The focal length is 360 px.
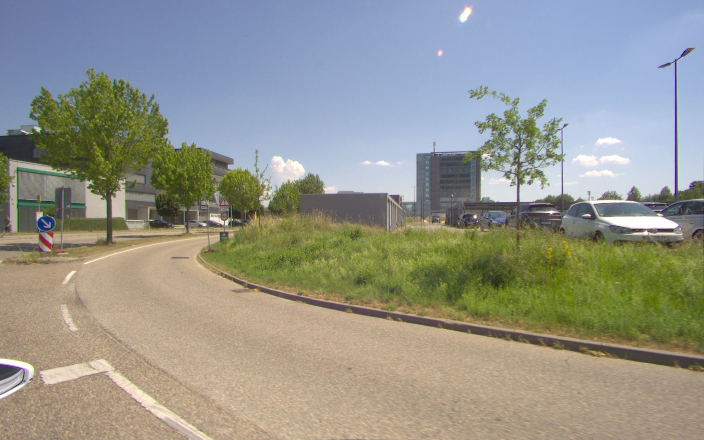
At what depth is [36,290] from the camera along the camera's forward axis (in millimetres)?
8596

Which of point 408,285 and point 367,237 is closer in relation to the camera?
point 408,285

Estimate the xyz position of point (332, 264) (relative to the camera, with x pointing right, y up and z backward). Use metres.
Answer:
(-0.55, -1.01, -9.84)

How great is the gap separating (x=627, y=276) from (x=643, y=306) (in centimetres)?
142

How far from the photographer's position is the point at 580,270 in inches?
263

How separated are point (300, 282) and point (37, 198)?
1691 inches

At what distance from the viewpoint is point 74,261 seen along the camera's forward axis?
14.3 metres

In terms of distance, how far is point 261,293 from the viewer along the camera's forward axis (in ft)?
29.2

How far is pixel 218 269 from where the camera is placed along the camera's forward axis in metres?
12.3

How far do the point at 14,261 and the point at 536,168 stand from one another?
696 inches

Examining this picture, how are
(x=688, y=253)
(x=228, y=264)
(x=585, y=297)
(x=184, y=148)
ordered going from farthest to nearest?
1. (x=184, y=148)
2. (x=228, y=264)
3. (x=688, y=253)
4. (x=585, y=297)

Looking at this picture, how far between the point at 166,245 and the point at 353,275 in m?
20.9

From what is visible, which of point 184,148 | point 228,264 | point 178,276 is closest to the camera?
point 178,276

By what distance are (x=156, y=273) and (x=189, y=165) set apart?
81.9ft

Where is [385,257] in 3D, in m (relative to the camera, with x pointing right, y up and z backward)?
(0.93, -0.82, -10.08)

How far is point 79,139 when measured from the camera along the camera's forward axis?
2007 cm

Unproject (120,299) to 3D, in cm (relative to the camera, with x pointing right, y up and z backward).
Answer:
(-509, -152, -789)

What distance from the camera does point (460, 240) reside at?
32.2 ft

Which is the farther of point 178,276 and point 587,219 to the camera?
point 178,276

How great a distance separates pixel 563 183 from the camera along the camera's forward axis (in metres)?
38.2

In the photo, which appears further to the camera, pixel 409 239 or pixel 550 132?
pixel 409 239

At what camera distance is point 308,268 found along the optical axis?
394 inches

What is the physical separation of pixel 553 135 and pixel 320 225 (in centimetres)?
1233
